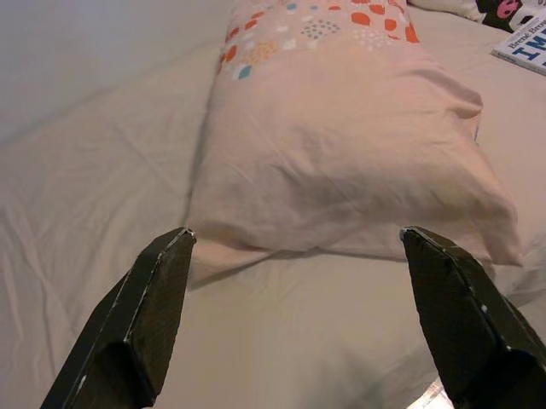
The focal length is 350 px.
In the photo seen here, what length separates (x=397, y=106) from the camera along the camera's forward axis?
425 millimetres

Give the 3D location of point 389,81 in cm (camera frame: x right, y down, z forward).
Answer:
(14.7, -16.1, 44.7)

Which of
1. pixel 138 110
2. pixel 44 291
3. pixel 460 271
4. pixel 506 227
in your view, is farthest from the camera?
pixel 138 110

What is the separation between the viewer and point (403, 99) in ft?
1.412

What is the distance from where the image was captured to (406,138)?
0.406m

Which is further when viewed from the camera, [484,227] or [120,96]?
[120,96]

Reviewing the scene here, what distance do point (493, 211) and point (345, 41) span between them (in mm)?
304

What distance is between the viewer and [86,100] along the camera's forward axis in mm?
865

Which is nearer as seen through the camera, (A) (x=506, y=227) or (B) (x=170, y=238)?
(B) (x=170, y=238)

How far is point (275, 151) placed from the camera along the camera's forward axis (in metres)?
0.439

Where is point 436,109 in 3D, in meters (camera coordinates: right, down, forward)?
(0.196, -0.118, 0.422)

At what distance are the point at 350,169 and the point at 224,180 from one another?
0.525 feet

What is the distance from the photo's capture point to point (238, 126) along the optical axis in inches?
18.54

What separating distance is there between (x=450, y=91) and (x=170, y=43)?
0.710 meters

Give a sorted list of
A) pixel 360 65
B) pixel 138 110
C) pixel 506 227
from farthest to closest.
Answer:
pixel 138 110, pixel 360 65, pixel 506 227

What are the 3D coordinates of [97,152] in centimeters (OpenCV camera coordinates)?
(-38.9, -11.8, 76.1)

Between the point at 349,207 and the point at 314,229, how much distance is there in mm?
57

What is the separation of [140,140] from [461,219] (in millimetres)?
636

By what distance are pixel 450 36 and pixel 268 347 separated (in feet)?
2.673

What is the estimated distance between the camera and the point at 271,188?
444mm

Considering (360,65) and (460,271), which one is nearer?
(460,271)

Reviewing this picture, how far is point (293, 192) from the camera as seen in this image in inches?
17.32

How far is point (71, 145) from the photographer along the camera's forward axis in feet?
2.606
